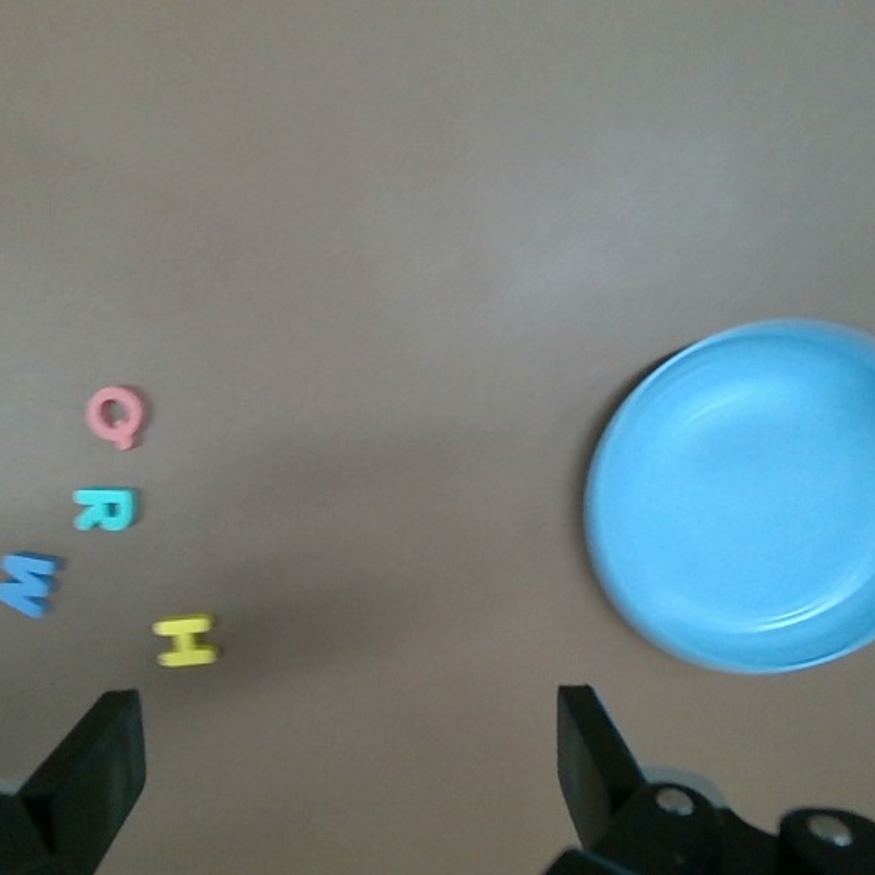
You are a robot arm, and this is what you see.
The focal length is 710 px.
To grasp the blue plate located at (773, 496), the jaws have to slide right.
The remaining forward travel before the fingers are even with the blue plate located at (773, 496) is 23.6 cm.
